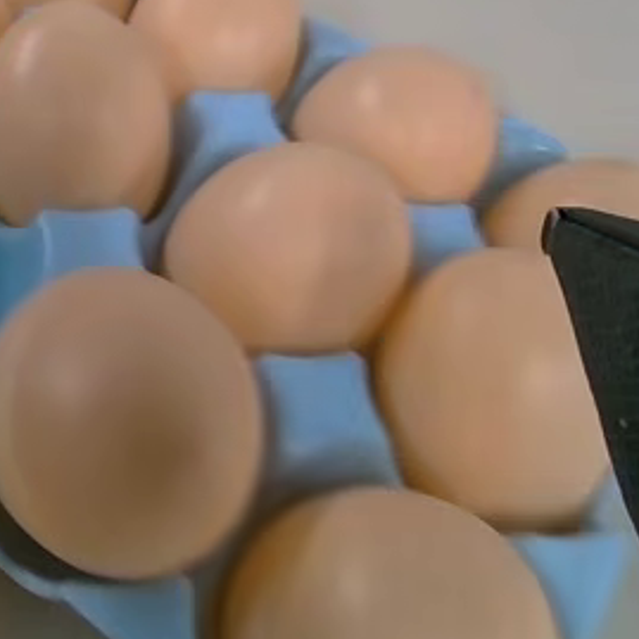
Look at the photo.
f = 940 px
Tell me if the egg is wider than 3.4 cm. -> Yep.
